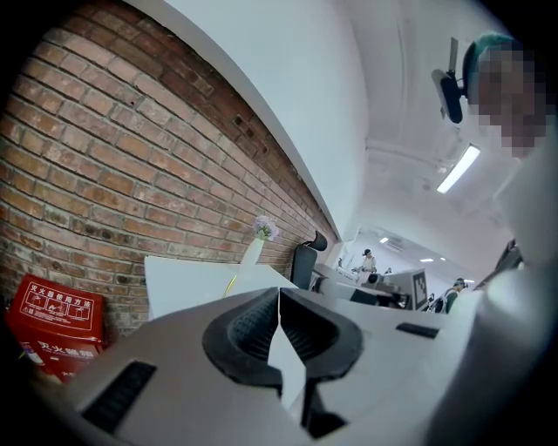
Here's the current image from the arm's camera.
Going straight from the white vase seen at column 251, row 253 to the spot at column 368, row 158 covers 307.1 cm.
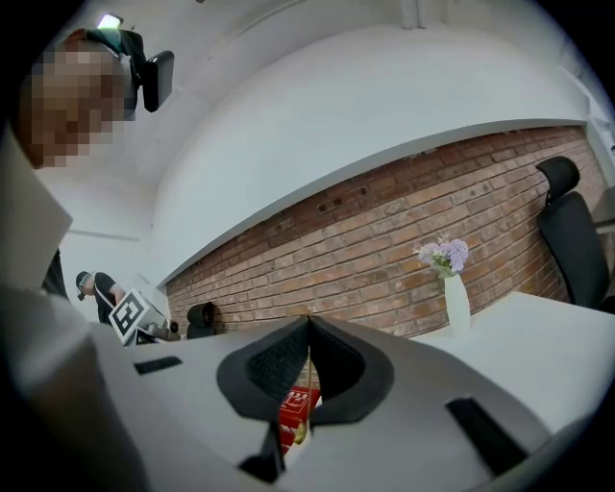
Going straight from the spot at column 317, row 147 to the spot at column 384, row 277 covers 59.2 cm.
